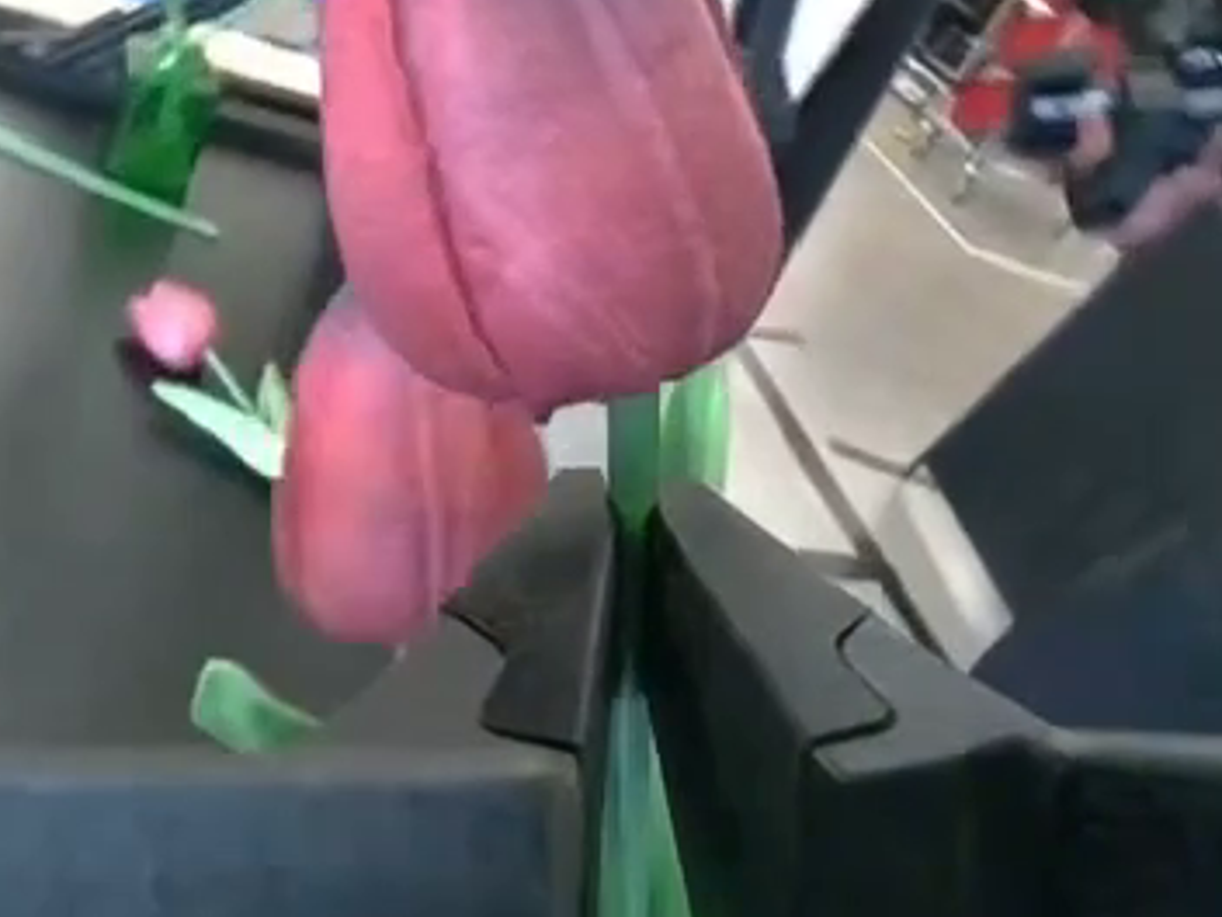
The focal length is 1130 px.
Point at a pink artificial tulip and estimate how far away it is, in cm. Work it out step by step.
Pixel: (557, 206)
Endpoints: (323, 150), (727, 35)
Apparent size = sqrt((727 - 323)^2 + (150 - 35)^2) = 420 px
Real size: about 3.4 cm
Distance = focal length * real size / apparent size = 1130 * 3.4 / 420 = 9.1 cm
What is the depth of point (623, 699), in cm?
9.4
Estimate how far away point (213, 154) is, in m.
0.76
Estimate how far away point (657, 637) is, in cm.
8.9
